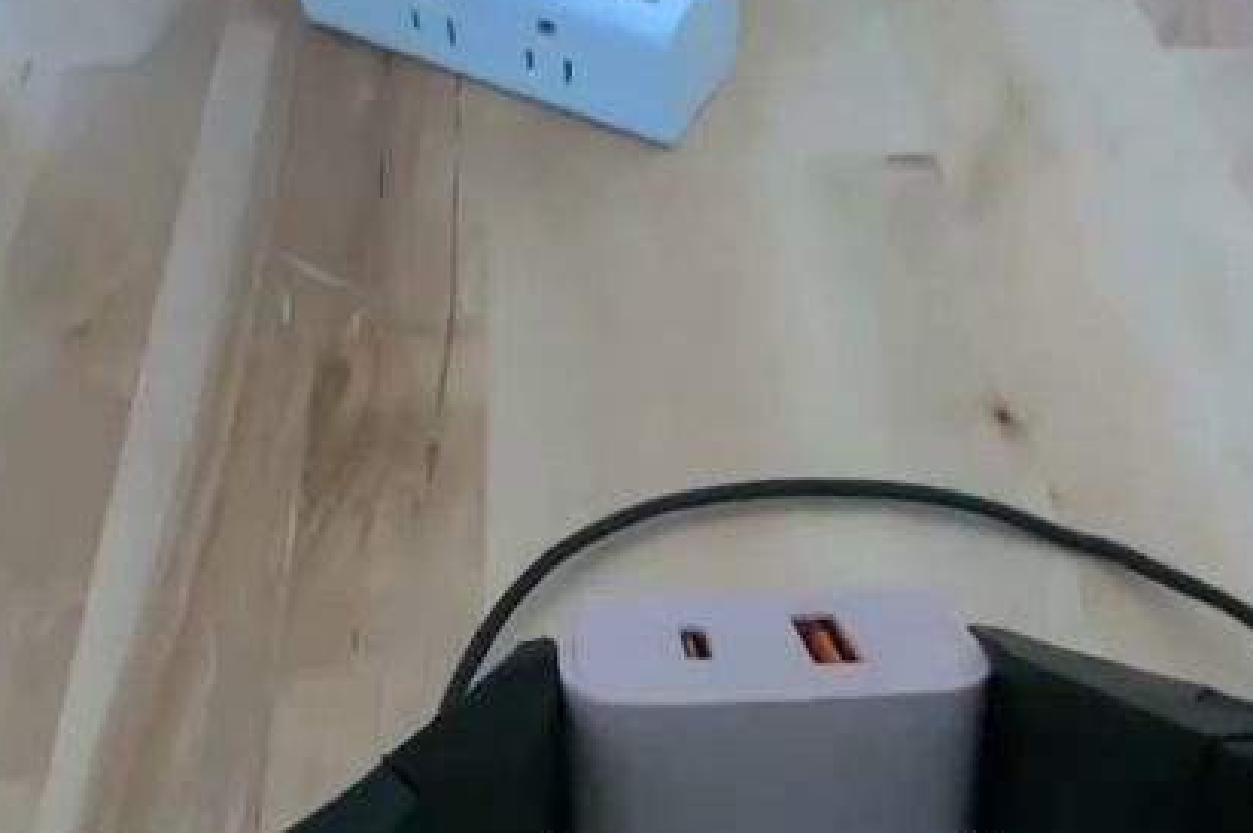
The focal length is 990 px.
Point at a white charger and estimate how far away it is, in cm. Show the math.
Position in the image: (770, 709)
Edge pixels: (570, 820), (968, 820)
Size in the image = 968 - 570 = 398 px
True size: about 3.8 cm
Distance = focal length * true size / size in the image = 990 * 3.8 / 398 = 9.5 cm
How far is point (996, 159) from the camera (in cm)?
29.4
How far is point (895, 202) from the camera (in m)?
0.28
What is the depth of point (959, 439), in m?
0.24
